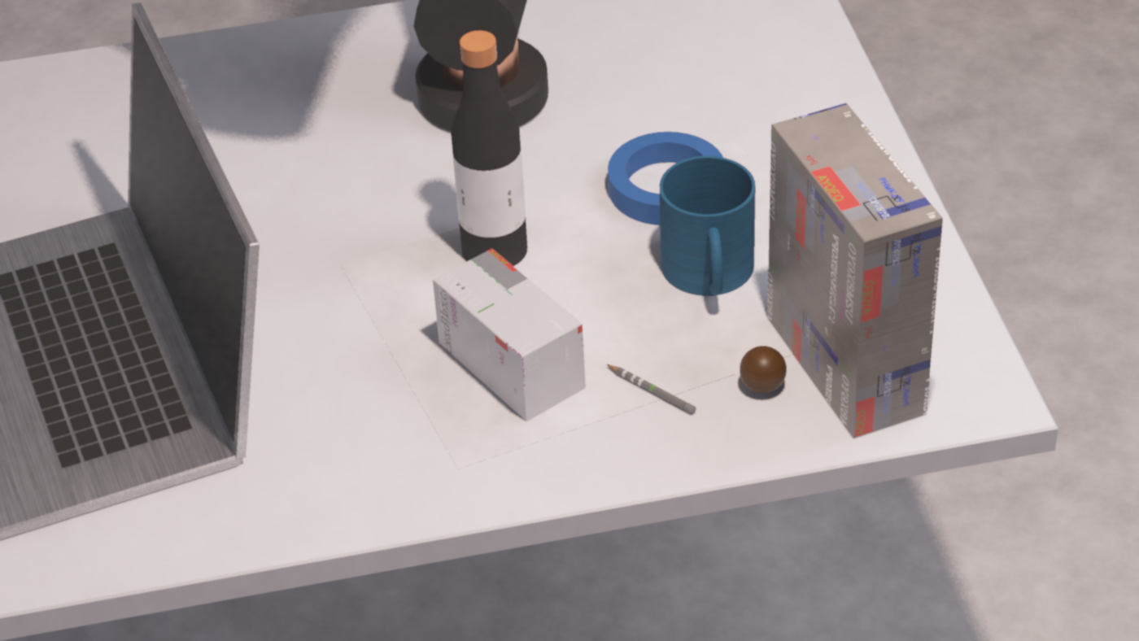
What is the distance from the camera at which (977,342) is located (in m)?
2.037

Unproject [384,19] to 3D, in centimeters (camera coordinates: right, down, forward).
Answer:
(-18.9, -30.8, 242.8)

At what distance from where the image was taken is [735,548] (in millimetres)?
2728

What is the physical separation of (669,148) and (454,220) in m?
0.215

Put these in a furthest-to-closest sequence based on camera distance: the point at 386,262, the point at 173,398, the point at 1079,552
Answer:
the point at 1079,552, the point at 386,262, the point at 173,398

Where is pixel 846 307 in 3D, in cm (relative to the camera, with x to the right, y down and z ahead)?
(22.0, -1.1, 188.6)

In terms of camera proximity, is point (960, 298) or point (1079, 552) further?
point (1079, 552)

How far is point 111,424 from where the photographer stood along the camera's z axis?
1987 mm

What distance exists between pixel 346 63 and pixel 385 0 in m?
1.222

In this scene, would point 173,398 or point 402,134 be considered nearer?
point 173,398

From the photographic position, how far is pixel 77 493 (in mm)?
1930

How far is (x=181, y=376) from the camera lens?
6.655 ft

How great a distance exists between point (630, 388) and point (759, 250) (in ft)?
0.693

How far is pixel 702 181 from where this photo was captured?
211.0 centimetres

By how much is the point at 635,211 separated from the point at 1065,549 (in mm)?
822

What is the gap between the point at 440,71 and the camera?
7.545 feet

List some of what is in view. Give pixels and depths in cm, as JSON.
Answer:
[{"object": "box", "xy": [509, 333], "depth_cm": 195.8}, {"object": "laptop", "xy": [129, 324], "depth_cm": 207.8}]

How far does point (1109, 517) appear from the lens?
274.0cm
